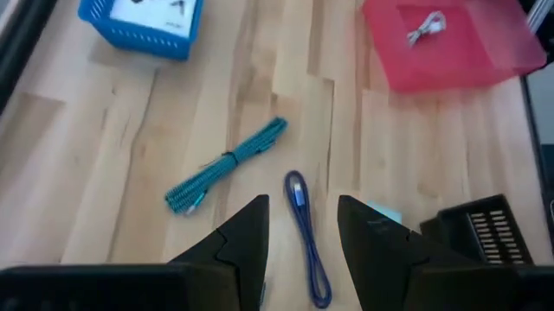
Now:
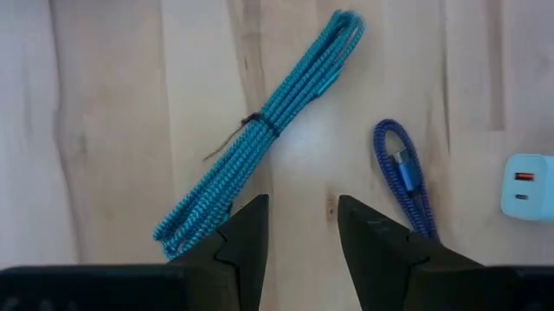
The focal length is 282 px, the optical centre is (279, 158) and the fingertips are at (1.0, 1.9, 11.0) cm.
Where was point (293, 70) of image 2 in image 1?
[251, 136]
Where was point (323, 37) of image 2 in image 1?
[267, 125]
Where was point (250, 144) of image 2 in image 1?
[223, 164]
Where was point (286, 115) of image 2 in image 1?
[243, 155]
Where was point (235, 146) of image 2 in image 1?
[216, 163]
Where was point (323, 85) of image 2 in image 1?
[264, 146]
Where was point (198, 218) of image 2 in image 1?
[190, 190]
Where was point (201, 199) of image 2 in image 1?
[194, 182]
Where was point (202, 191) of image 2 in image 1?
[195, 179]
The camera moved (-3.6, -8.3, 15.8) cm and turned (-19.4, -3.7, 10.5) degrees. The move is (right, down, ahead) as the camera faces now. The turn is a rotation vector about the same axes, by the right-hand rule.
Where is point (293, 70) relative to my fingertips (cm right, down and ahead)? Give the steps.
Same point in image 1: (251, 136)
Lens distortion: small
Without the rotation = (251, 136) rotated by (19.4, 3.7, -10.5) degrees = (255, 39)
Shift in x = 255 - 293 = -38 px
Pixels from centre = 255 - 279 = -24 px
Depth = (focal length * move right - pixels from centre * move ahead) / shift = (282 * (-3.6) - (-24) * 15.8) / (-38) = (-1015.2 - (-379.2)) / (-38) = -636 / (-38) = 16.7 cm
Right of the camera = (x - centre x) * depth / focal length = (293 - 279) * 16.7 / 282 = 0.8 cm
Down from the camera = (y - centre y) * depth / focal length = (70 - 158) * 16.7 / 282 = -5.2 cm
Offset = (right, down, depth) - fingertips = (0.8, -5.2, 16.7) - (1.0, 1.9, 11.0) = (-0.2, -7.1, 5.7) cm
Between the fingers? no
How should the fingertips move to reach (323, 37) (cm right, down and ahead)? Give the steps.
Same point in image 1: (267, 125)
Lens distortion: small
Without the rotation = (267, 125) rotated by (19.4, 3.7, -10.5) degrees = (269, 22)
Shift in x = 269 - 323 = -54 px
Pixels from centre = 269 - 279 = -10 px
Depth = (focal length * move right - pixels from centre * move ahead) / shift = (282 * (-3.6) - (-10) * 15.8) / (-54) = (-1015.2 - (-158)) / (-54) = -857.2 / (-54) = 15.9 cm
Right of the camera = (x - centre x) * depth / focal length = (323 - 279) * 15.9 / 282 = 2.5 cm
Down from the camera = (y - centre y) * depth / focal length = (37 - 158) * 15.9 / 282 = -6.8 cm
Offset = (right, down, depth) - fingertips = (2.5, -6.8, 15.9) - (1.0, 1.9, 11.0) = (1.5, -8.7, 4.9) cm
Between the fingers? no
